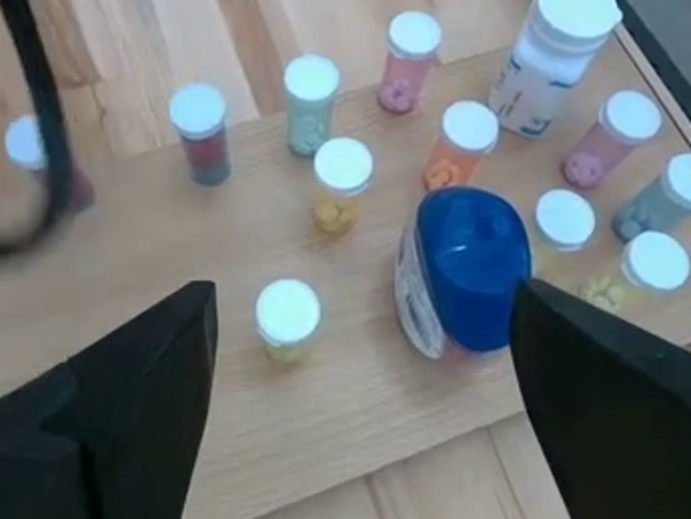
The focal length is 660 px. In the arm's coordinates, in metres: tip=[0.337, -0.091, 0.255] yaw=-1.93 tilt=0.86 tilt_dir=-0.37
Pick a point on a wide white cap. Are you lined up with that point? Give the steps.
Wide white cap: pixel (345, 161)
Going straight down, the gripper lands at: (323, 464)
Offset right in the picture ≈ 0.008 m
Offset up in the picture ≈ 0.121 m
Picture right, in the arm's axes = (cos(yaw), sin(yaw)) = (cos(-1.93), sin(-1.93)) = (-0.352, -0.936)
Picture up, in the arm's axes = (-sin(yaw), cos(yaw)) = (0.936, -0.352)
Move = offset right × picture right + offset up × picture up = 0.008 × (-0.352, -0.936) + 0.121 × (0.936, -0.352) = (0.110, -0.050) m
Goal = tip + move = (0.337, -0.091) + (0.110, -0.050) = (0.447, -0.141) m
Distance to move = √(0.110² + (-0.050)²) = 0.121 m
Lined up (within 0.02 m)? 0.121 ≥ 0.02, so no
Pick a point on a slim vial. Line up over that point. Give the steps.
Slim vial: pixel (411, 31)
Going straight down, the gripper lands at: (323, 464)
Offset right in the picture ≈ 0.043 m
Offset up in the picture ≈ 0.195 m
Picture right, in the arm's axes = (cos(yaw), sin(yaw)) = (cos(-1.93), sin(-1.93)) = (-0.352, -0.936)
Picture up, in the arm's axes = (-sin(yaw), cos(yaw)) = (0.936, -0.352)
Move = offset right × picture right + offset up × picture up = 0.043 × (-0.352, -0.936) + 0.195 × (0.936, -0.352) = (0.167, -0.109) m
Goal = tip + move = (0.337, -0.091) + (0.167, -0.109) = (0.504, -0.200) m
Distance to move = √(0.167² + (-0.109)²) = 0.199 m
Lined up before moving (within 0.02 m)? 0.199 ≥ 0.02, so no
